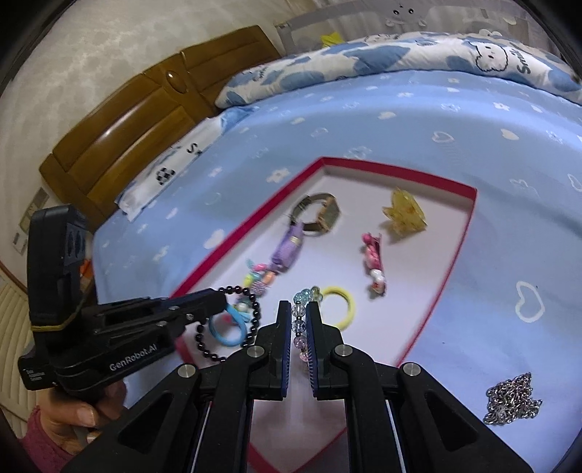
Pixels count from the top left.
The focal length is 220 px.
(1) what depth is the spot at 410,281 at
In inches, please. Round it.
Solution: 6 inches.
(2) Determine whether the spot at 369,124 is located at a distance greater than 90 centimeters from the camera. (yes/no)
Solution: No.
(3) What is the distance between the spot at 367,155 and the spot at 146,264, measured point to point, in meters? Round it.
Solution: 0.43 meters.
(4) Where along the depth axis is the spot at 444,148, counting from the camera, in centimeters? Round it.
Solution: 24 centimeters.
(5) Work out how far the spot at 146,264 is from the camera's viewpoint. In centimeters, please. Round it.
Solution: 36 centimeters.
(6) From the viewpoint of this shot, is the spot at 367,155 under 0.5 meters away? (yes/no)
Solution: Yes.
